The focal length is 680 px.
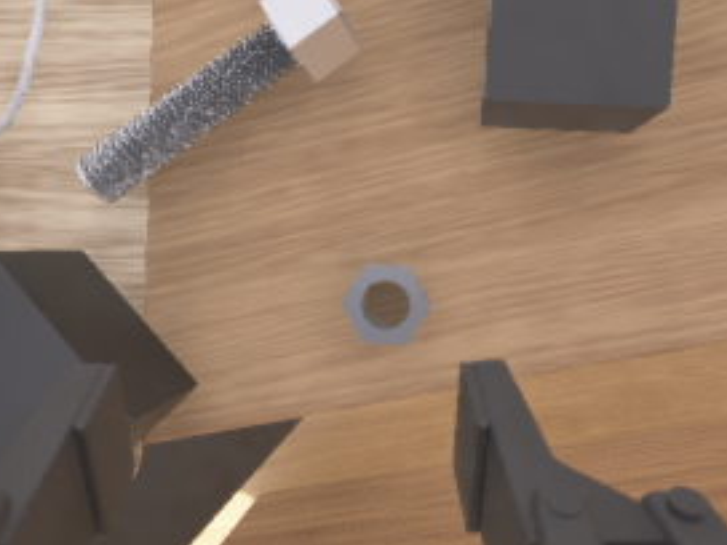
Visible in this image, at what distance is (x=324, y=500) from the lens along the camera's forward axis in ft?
3.674

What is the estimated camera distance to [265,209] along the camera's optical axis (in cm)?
24.4

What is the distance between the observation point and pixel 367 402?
0.242 m

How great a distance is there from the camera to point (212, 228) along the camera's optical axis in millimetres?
247

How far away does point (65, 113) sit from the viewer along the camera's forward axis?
0.828ft

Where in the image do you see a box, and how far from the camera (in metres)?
(25, 351), 0.201 metres

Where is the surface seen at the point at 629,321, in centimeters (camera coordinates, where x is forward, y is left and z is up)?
(22.9, -8.7, -1.6)

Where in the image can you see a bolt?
(225, 84)

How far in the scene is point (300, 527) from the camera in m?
1.025

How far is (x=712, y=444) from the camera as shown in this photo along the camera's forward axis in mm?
1023

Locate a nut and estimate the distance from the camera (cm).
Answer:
(378, 329), 22.6 cm

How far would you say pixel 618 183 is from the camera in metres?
0.227
